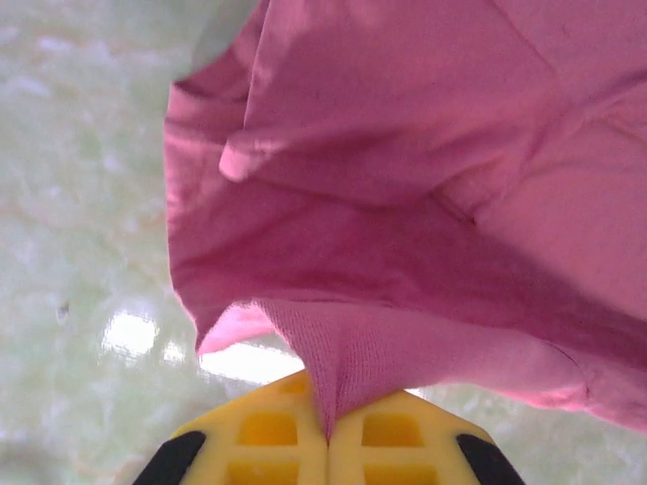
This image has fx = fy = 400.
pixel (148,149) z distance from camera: 227 mm
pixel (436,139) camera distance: 258 mm
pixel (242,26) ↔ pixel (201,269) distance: 143 mm
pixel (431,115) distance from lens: 255 mm
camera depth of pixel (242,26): 225 mm
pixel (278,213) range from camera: 245 mm
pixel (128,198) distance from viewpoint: 231 mm
